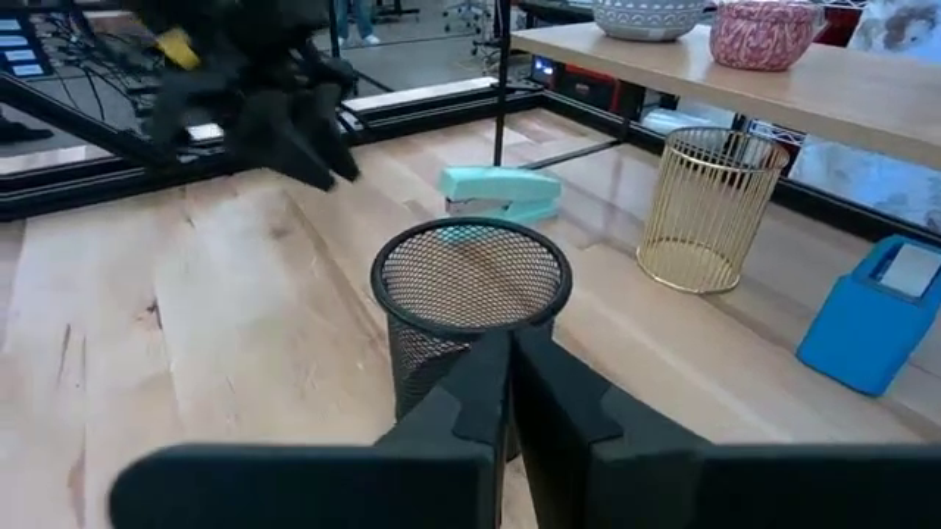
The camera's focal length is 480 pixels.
(1) Which is in closer range of the fingertips, the blue holder @ (x=871, y=325) or the mint stapler? Reply in plain English.
Solution: The blue holder — that one's closer.
